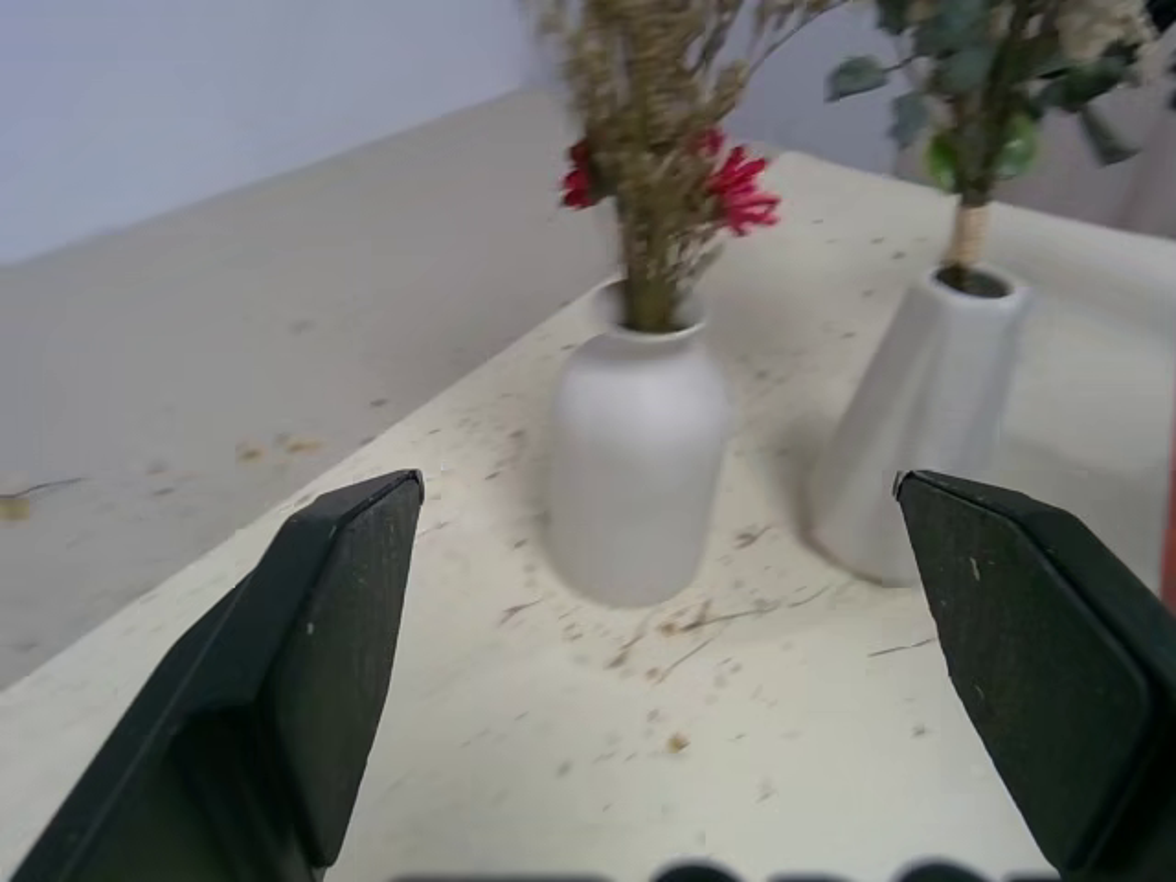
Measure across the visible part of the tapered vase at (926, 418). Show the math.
True size: about 14.3 cm
Opposite edges: (847, 569), (1004, 274)
Apparent size = sqrt((1004 - 847)^2 + (569 - 274)^2) = 334 px
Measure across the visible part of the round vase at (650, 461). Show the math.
True size: about 7.5 cm
Opposite edges: (547, 450), (721, 470)
Apparent size = sqrt((721 - 547)^2 + (470 - 450)^2) = 175 px
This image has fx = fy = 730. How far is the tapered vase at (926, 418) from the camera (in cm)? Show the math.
Distance = focal length * true size / apparent size = 730 * 14.3 / 334 = 31.3 cm
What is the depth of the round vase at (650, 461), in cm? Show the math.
Distance = focal length * true size / apparent size = 730 * 7.5 / 175 = 31.3 cm
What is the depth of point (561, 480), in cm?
31.2
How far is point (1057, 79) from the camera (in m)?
0.227
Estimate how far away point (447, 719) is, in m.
0.278
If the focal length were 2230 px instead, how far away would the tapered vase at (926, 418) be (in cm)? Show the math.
Distance = focal length * true size / apparent size = 2230 * 14.3 / 334 = 95.5 cm
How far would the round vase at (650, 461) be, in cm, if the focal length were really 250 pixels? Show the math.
Distance = focal length * true size / apparent size = 250 * 7.5 / 175 = 10.7 cm
